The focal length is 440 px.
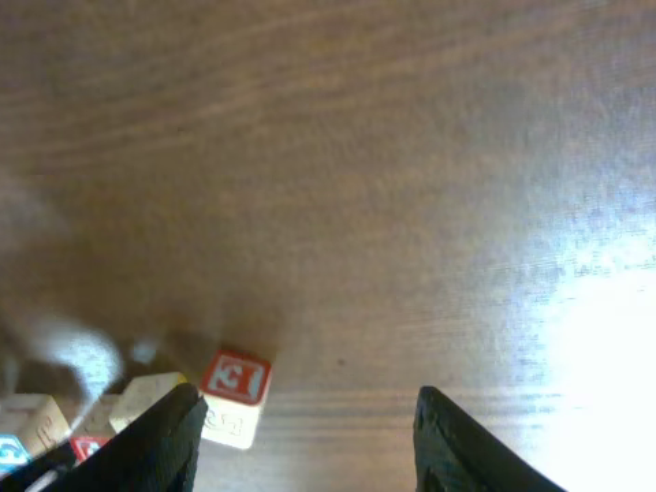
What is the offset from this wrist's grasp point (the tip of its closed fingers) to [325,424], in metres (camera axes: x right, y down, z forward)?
(0.004, 0.061, 0.144)

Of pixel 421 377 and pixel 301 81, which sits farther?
pixel 421 377

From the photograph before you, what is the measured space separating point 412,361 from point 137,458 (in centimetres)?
16.7

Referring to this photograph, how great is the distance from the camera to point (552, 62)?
0.150 m

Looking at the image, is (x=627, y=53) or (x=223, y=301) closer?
(x=627, y=53)

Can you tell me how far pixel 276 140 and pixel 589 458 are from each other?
218mm

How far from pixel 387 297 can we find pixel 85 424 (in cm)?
17.6

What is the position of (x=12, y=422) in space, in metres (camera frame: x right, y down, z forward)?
(-0.177, 0.099, 0.238)

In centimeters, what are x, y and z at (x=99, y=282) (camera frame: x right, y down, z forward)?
(-11.3, 1.8, 21.3)

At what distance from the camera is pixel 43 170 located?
0.189 metres

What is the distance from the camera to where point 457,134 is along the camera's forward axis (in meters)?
0.164

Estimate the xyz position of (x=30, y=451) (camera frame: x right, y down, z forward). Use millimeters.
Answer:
(-166, 115, 237)

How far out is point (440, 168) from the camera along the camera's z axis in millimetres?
170

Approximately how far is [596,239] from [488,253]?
0.131 ft

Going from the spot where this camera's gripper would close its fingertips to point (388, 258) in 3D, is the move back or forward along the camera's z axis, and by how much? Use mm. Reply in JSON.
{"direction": "forward", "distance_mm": 95}

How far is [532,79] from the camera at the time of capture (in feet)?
0.503

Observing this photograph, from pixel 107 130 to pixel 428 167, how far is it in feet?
0.429

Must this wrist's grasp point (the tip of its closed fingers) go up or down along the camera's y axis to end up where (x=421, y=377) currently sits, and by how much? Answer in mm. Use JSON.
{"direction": "down", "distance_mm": 29}

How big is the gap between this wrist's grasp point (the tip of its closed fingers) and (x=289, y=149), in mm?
107

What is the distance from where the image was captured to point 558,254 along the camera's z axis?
18.1 centimetres

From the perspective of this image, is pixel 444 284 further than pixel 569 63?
Yes

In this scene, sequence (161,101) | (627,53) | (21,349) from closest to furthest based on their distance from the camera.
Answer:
(627,53) → (161,101) → (21,349)

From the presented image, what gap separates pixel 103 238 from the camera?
20.2 centimetres

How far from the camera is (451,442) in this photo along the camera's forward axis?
0.236 ft

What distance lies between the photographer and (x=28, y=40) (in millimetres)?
165

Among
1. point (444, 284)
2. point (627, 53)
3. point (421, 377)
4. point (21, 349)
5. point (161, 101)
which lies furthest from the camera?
point (21, 349)

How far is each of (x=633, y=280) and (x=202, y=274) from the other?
0.181 m
